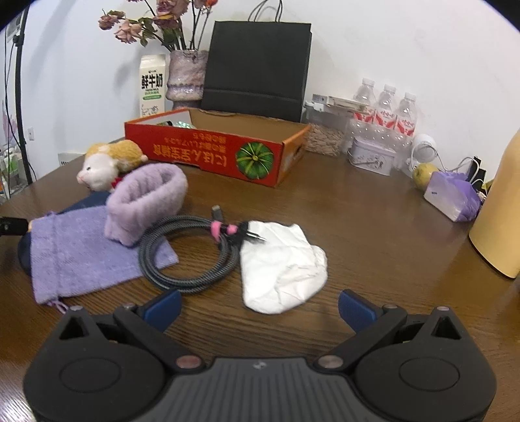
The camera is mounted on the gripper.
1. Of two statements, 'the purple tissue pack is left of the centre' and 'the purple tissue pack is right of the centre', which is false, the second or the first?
the first
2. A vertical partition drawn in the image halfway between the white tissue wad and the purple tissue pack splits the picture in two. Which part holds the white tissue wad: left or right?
left
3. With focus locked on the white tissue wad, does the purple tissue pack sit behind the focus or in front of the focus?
behind the focus
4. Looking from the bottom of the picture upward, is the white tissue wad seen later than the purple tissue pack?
no
